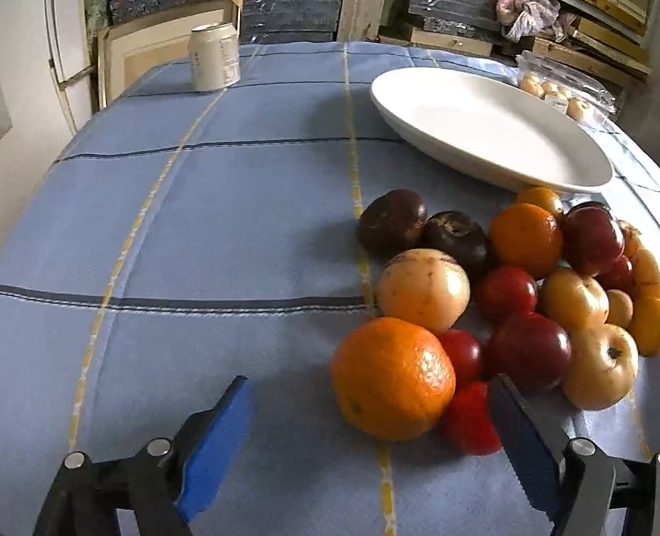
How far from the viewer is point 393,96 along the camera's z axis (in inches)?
12.02

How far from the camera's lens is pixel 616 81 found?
923mm

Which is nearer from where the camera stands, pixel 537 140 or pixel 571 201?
pixel 571 201

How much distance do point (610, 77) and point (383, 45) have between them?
4.300 ft

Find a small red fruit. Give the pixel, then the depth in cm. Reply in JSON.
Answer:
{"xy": [470, 421], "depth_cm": 10.8}

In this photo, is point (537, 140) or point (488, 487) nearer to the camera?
point (488, 487)

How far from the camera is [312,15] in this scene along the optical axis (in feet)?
3.43

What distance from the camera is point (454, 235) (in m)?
0.18

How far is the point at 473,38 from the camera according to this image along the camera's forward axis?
1.04 metres

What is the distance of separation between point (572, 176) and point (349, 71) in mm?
327

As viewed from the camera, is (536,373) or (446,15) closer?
(536,373)

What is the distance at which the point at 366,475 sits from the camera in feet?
0.38

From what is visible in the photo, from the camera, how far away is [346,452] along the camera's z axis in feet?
0.41

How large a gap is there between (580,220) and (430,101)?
0.807 ft

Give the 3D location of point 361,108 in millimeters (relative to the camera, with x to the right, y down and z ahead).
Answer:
(29, -170, 325)

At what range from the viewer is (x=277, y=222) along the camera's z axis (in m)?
0.21

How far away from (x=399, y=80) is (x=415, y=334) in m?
0.32

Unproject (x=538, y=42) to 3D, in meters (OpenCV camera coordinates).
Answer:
(0.783, -0.931, 0.897)
